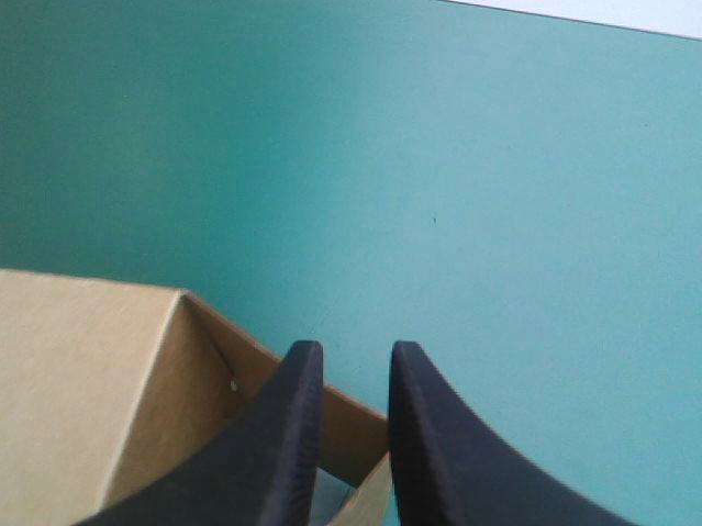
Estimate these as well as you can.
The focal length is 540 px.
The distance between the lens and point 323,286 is 40.8 cm.
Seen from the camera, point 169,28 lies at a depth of 49.0 cm.
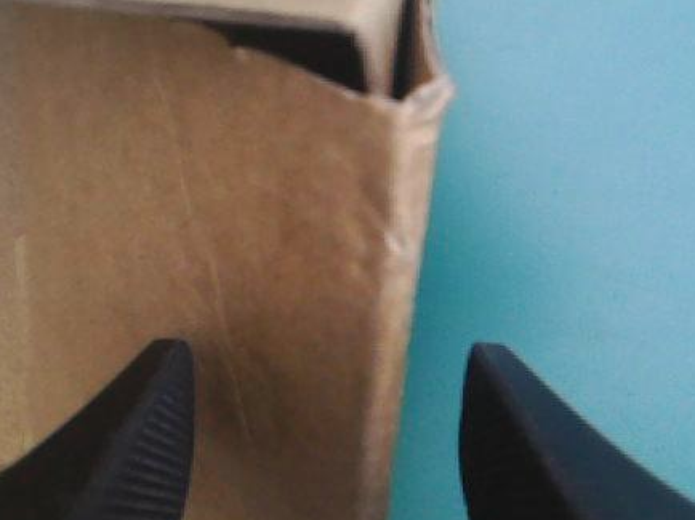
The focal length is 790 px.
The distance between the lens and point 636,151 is 23.0 cm.
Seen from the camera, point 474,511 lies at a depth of 11.7 cm.
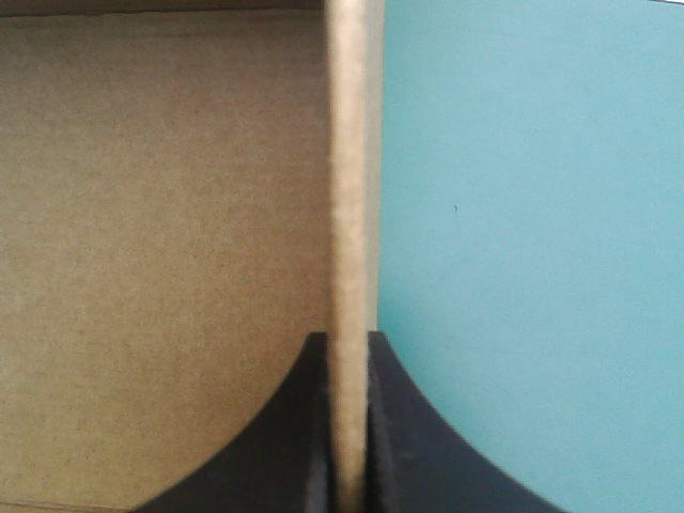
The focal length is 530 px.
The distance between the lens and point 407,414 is 8.4 cm.
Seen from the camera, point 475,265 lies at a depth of 38.9 cm.
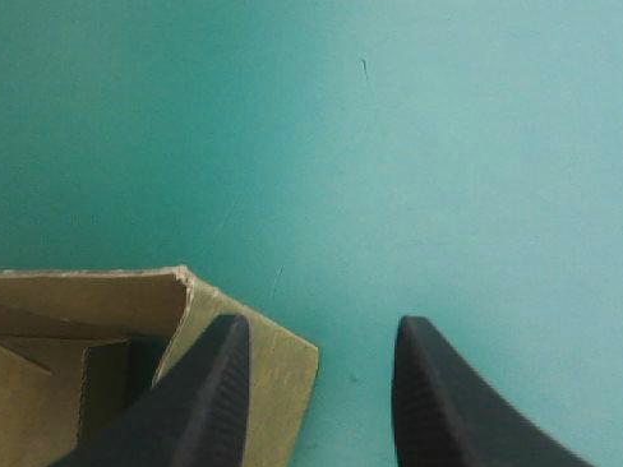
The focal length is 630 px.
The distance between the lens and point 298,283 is 34.0 cm.
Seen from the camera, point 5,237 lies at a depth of 37.5 cm.
